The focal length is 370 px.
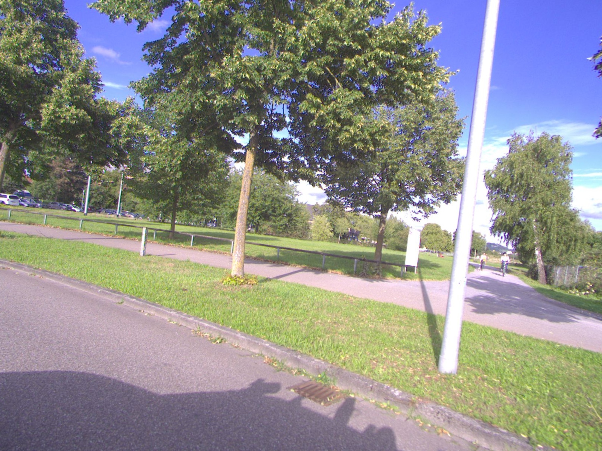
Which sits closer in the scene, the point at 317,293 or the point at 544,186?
the point at 317,293

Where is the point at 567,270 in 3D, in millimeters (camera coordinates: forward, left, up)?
(26484, -19401, -3177)

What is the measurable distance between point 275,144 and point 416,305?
5237mm

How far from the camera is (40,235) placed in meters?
16.1

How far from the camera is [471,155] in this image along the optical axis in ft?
14.6

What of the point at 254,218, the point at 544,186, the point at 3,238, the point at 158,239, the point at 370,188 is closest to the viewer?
the point at 3,238

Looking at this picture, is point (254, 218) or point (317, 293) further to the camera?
point (254, 218)

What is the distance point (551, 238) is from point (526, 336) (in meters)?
26.1

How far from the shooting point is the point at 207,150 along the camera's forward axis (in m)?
9.22

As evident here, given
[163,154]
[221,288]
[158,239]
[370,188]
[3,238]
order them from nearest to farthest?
[221,288]
[163,154]
[3,238]
[370,188]
[158,239]

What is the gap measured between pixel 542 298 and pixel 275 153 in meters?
11.9

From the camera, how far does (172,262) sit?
11.8 meters

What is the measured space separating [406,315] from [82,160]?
12.3 m

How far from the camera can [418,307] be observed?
8794 millimetres

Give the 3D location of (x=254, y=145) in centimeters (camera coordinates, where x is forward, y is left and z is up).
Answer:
(856, 107, 176)

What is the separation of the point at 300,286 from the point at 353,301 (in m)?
1.73

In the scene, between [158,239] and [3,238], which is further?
[158,239]

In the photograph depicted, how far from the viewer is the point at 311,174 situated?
30.1 ft

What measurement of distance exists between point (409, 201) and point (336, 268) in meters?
4.13

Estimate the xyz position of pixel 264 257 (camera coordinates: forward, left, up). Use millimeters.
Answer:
(15953, 1571, -1324)

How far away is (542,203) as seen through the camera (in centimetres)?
2802

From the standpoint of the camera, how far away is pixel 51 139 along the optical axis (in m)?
12.4

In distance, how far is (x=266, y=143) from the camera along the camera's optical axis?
9.57 meters
